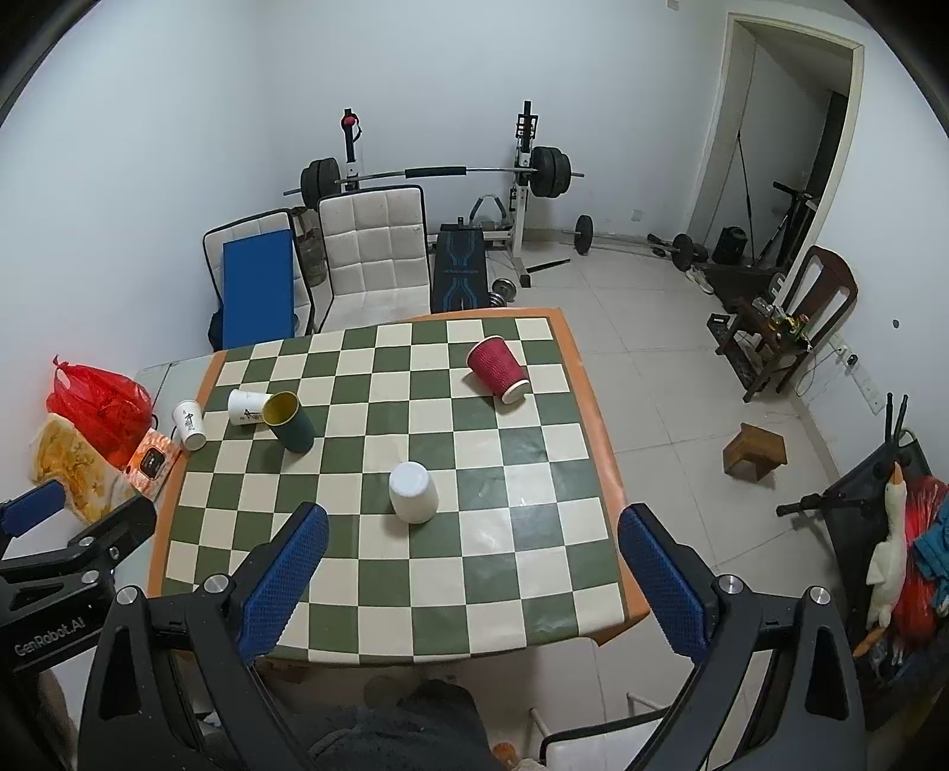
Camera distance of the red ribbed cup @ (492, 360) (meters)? 0.645m
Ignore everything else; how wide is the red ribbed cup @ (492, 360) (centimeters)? 7.0cm
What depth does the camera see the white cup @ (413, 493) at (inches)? 18.6in
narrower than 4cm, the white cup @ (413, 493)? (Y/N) N
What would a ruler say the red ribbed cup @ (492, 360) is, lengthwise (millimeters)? 122mm
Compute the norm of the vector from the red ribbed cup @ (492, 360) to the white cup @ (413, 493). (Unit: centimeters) 28.5cm
